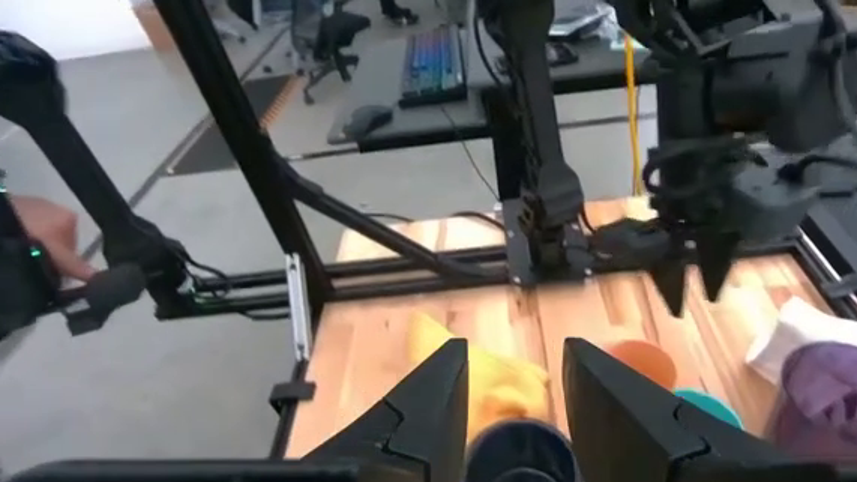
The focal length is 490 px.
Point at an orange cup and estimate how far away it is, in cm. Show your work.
Location: (638, 353)
Endpoints: (620, 342), (676, 377)
Size in the image = sqrt((676 - 620)^2 + (377 - 342)^2) = 66 px
Real size ≈ 6.5 cm
Distance from the camera = focal length * real size / size in the image = 490 * 6.5 / 66 = 48.3 cm
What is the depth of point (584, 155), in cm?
260.7
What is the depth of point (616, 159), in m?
2.551
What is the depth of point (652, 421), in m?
0.069
